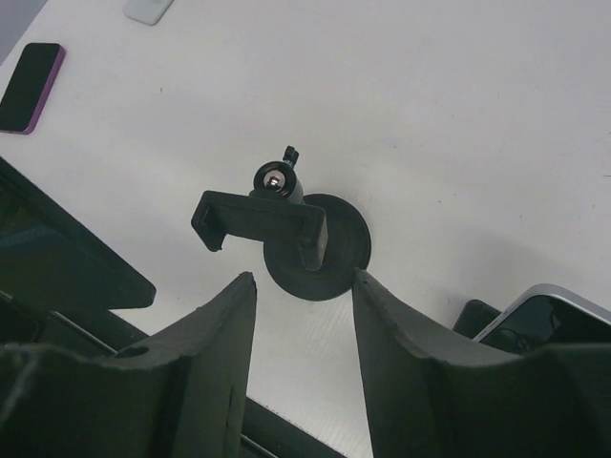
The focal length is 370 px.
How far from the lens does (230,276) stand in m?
0.403

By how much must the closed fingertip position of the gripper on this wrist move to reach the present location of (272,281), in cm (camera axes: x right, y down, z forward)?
(-3.4, 3.2, 24.3)

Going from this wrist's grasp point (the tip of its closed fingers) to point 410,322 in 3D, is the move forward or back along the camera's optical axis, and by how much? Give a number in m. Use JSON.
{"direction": "back", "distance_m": 0.059}

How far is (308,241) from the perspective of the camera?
196 millimetres

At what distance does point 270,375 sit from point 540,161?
0.347 metres

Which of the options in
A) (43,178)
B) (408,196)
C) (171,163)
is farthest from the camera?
(43,178)

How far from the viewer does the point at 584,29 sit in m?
0.406

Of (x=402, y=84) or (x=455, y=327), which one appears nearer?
(x=455, y=327)

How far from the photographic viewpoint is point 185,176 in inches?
17.68

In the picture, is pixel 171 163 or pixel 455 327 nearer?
pixel 455 327

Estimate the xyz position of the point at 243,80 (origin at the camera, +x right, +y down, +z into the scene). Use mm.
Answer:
(-80, -196, 473)

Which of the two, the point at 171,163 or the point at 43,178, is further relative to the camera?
the point at 43,178

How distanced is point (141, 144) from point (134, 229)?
0.375ft

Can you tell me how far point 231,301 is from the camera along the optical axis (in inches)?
4.25

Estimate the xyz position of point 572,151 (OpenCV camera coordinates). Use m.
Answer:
(0.268, -0.084, 0.372)

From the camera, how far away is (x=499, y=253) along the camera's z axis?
0.358 m

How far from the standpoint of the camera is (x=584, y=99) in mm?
384

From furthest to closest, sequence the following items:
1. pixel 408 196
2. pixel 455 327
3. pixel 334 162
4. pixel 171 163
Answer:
pixel 171 163, pixel 334 162, pixel 408 196, pixel 455 327

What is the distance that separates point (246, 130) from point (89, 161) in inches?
8.56

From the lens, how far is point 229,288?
121mm

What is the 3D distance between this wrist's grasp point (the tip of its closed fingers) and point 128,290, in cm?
7.6

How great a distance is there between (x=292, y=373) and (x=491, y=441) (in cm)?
34.1

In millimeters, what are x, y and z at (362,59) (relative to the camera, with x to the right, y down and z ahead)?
(67, -211, 448)

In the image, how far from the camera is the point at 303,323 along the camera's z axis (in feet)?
1.229

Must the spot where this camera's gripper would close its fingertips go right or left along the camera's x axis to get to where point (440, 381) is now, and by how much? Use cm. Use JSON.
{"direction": "right", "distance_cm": 2.0}

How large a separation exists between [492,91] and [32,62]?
633 mm

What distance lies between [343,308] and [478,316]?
0.124 metres
